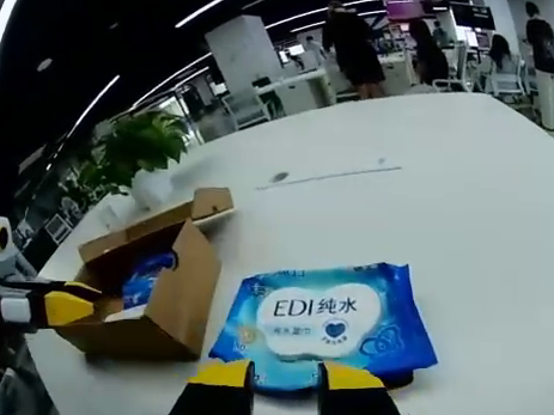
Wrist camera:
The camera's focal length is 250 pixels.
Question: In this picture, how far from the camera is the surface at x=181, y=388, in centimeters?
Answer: Depth: 20.9 cm.

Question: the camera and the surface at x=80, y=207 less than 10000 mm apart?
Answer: Yes

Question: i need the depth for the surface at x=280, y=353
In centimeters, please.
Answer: The depth is 17.9 cm.

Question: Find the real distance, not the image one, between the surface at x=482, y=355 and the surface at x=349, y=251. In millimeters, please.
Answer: Somewhere around 193 mm.

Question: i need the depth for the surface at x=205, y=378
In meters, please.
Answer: Roughly 0.072 m from the viewpoint.

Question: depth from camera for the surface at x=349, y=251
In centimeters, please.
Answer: About 29.2 cm from the camera.

